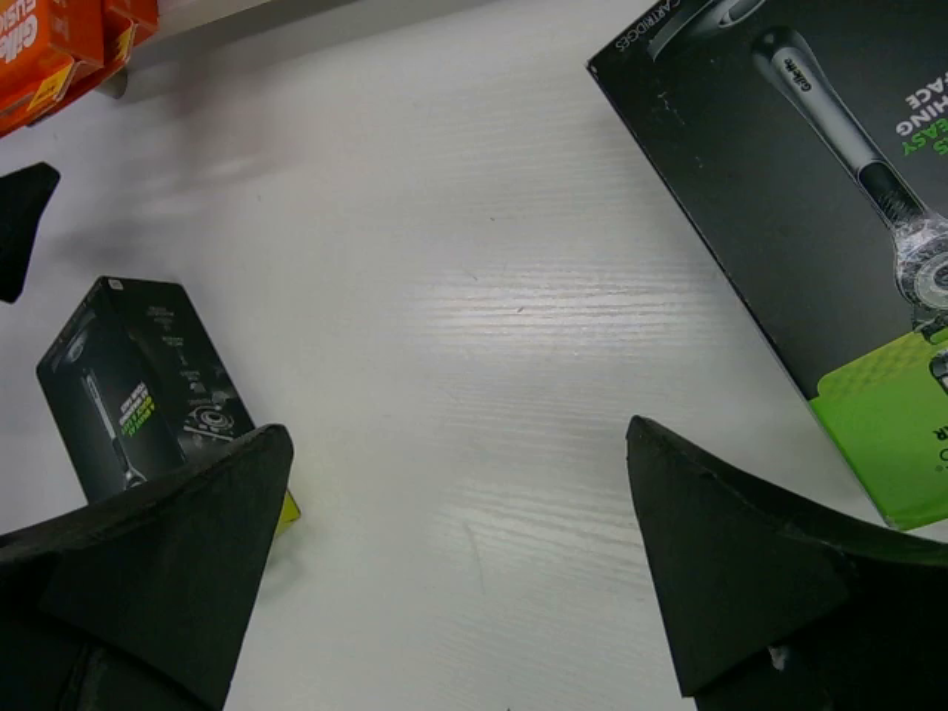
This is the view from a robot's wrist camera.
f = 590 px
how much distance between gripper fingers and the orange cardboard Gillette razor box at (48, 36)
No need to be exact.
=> about 11 in
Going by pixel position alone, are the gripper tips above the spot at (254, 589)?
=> yes
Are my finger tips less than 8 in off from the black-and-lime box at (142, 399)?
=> no
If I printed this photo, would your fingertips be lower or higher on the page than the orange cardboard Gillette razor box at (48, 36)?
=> lower
